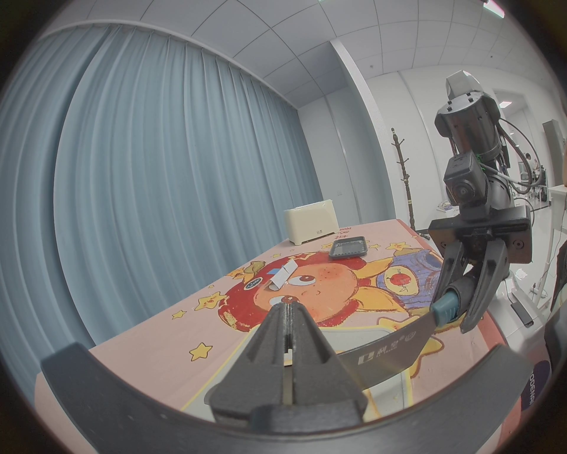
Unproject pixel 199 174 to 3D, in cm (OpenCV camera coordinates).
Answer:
(-56.3, -35.0, 92.8)

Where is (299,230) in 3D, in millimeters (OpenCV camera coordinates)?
(67, 19, 650)

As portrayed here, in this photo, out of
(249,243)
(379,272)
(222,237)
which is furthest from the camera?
(249,243)

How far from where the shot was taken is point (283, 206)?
172.8 centimetres

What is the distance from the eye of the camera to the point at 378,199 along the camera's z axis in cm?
235.1

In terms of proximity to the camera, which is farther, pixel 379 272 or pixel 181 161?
pixel 181 161

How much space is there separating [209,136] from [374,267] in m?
1.308

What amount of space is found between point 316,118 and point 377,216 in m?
2.143

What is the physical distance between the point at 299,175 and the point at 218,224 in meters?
1.551

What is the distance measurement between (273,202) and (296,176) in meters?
0.792

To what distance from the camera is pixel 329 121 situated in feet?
8.014

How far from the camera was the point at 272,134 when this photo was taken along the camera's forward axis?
1.792m

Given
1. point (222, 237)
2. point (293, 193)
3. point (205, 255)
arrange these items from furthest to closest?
point (293, 193)
point (222, 237)
point (205, 255)

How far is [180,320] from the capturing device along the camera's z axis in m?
0.252

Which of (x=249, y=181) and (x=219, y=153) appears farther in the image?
(x=249, y=181)

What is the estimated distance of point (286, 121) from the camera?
217.3cm

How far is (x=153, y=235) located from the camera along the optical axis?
2.131 ft

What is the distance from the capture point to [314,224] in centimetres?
66.2

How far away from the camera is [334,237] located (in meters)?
0.623

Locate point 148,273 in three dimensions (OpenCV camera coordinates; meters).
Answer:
(-0.676, 0.235, 0.595)

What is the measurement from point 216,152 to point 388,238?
120.9 centimetres

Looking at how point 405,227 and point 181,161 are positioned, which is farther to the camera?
point 181,161

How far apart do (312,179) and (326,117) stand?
1251 millimetres
